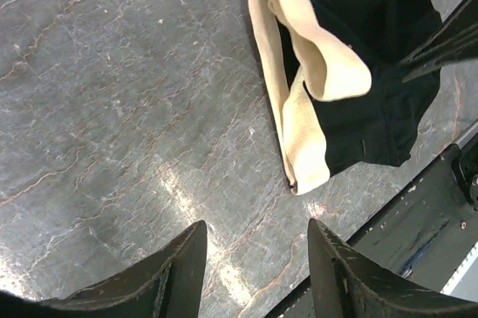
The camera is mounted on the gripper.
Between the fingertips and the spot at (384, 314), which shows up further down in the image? In the image, the spot at (384, 314) appears further down.
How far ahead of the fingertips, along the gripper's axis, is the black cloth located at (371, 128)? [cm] 16 cm or so.
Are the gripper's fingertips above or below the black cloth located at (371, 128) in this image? In the image, the gripper's fingertips are below the black cloth located at (371, 128).
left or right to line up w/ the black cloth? Hmm, right.
